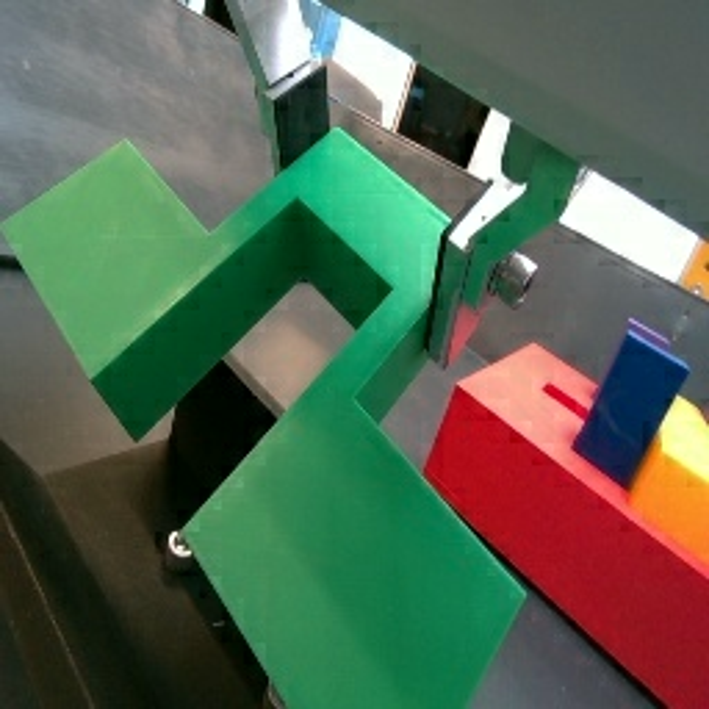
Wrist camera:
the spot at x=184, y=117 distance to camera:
37.6 cm
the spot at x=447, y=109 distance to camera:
349.3 cm
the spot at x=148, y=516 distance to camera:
15.5 cm
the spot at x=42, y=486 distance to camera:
14.6 cm
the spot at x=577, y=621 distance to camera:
21.8 cm
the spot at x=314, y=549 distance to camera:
9.6 cm
